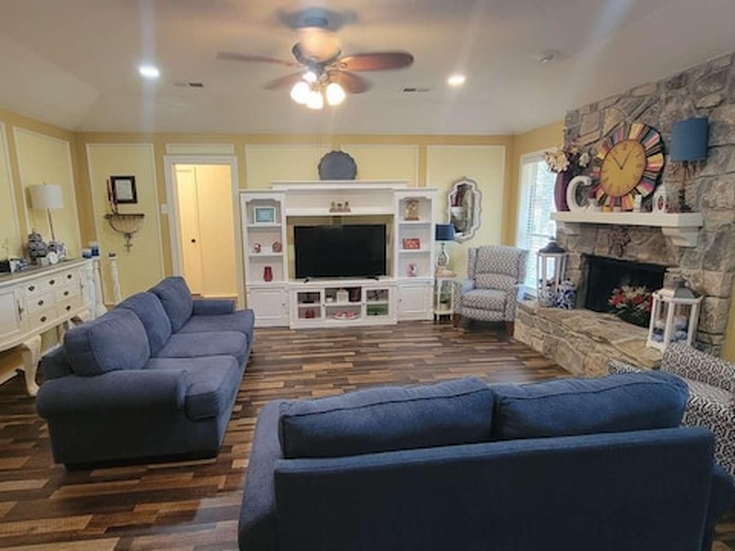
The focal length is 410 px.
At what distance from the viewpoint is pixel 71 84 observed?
155 inches

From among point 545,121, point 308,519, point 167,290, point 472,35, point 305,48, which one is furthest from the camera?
point 545,121

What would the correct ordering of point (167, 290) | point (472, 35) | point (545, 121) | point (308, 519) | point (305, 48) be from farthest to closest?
point (545, 121) > point (167, 290) > point (472, 35) > point (305, 48) > point (308, 519)

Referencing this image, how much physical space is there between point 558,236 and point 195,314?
4077mm

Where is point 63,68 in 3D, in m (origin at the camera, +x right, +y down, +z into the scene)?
(-2.69, -1.83, 3.52)

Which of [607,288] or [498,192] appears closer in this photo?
[607,288]

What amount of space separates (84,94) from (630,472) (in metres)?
5.42

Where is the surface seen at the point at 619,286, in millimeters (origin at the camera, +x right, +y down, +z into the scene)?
(2527, 116, 4252)

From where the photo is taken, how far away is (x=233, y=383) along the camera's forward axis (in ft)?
9.39

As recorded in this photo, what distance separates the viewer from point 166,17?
2.69 m

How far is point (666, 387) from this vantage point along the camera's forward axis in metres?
1.65

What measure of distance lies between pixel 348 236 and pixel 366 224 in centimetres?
36

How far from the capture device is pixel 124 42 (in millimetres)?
3057

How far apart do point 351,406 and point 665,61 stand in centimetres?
361

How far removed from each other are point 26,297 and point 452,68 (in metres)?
4.22

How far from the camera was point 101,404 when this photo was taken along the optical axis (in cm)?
232

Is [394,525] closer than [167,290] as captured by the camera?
Yes

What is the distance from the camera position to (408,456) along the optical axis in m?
1.39

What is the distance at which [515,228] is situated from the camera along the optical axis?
19.6 ft

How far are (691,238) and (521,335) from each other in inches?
77.6

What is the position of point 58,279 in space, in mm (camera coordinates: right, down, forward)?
(-3028, 38, 3906)

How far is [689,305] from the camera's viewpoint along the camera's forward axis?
3.20 metres

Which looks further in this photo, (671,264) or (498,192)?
(498,192)
